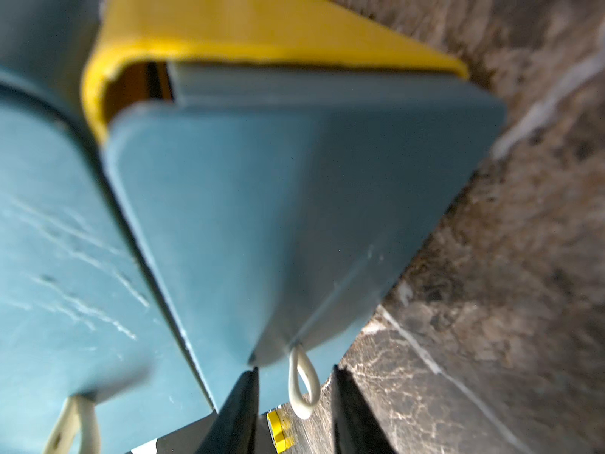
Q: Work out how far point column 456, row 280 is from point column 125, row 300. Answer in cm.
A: It's about 8.7 centimeters.
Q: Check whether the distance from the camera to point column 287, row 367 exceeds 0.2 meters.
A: no
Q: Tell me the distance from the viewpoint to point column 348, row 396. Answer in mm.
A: The depth is 75 millimeters.
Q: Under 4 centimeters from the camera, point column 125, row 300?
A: no
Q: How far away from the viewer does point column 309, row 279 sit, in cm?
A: I'd estimate 6.8 centimeters.
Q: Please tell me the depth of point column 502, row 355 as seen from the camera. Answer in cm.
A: It's roughly 6.8 centimeters from the lens.
